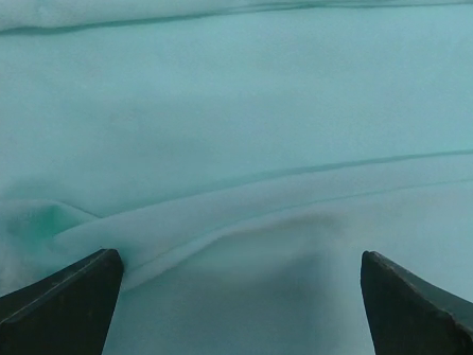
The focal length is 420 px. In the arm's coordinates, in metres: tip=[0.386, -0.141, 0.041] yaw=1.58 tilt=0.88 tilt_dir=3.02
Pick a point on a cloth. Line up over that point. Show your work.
Cloth: at (224, 109)
Where the gripper would land: (232, 251)
Error right in the image ≈ -0.004 m
Error up in the image ≈ 0.059 m
Image right, in the arm's axes = (cos(yaw), sin(yaw)) = (cos(1.58), sin(1.58)) = (-0.009, 1.000)
Image up, in the arm's axes = (-sin(yaw), cos(yaw)) = (-1.000, -0.009)
Move = error right × image right + error up × image up = -0.004 × (-0.009, 1.000) + 0.059 × (-1.000, -0.009) = (-0.059, -0.005) m
Target = tip + move = (0.386, -0.141) + (-0.059, -0.005) = (0.327, -0.146) m
Distance to move = √((-0.059)² + (-0.005)²) = 0.059 m
Lined up already (within 0.02 m)? 0.059 ≥ 0.02, so no
